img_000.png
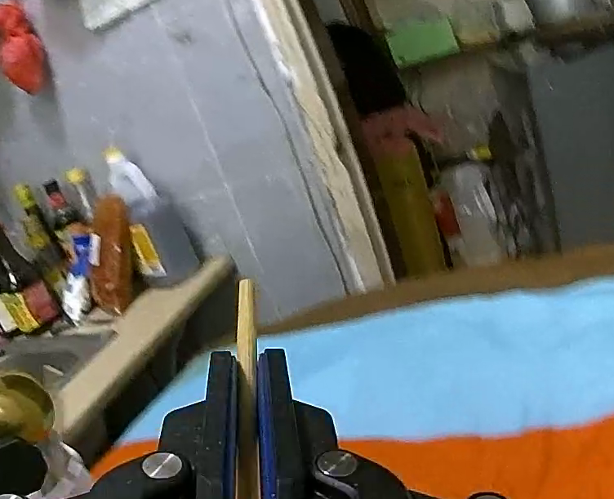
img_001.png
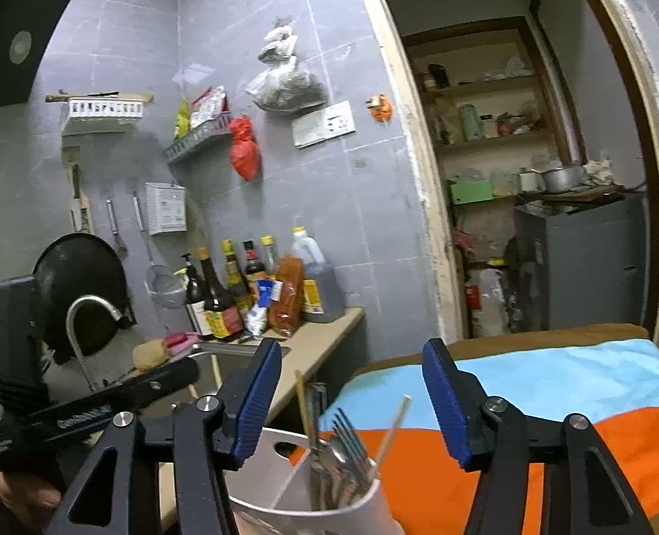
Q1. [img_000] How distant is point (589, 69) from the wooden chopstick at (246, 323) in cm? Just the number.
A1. 105.1

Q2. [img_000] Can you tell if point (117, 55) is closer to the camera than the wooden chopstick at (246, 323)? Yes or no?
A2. no

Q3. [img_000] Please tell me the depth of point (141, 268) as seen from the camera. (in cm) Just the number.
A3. 83.8

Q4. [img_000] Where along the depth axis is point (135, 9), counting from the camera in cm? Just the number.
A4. 72.9

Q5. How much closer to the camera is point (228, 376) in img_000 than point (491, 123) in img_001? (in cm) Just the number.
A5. 150.0

